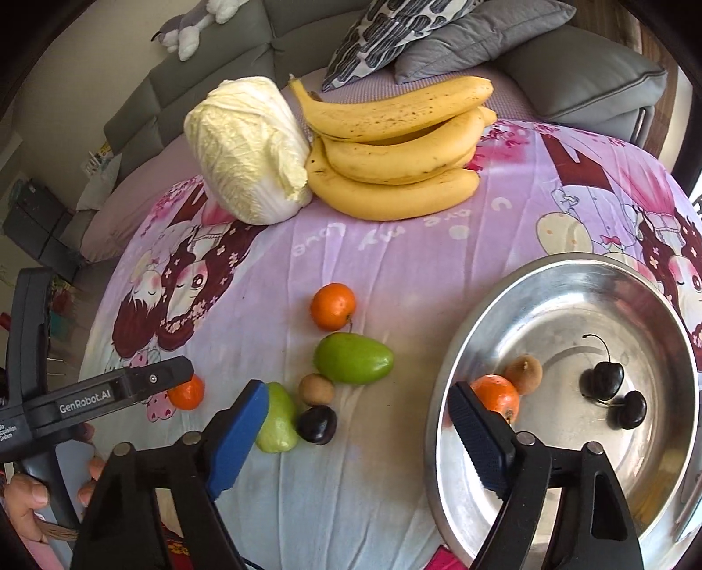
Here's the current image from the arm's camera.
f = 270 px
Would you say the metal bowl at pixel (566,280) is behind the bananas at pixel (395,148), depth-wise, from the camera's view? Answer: Nope.
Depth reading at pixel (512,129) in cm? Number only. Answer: 25.5
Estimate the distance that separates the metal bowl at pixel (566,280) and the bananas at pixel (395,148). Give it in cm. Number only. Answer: 17.1
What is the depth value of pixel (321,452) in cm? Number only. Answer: 17.1
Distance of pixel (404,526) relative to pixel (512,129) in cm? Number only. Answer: 43.8
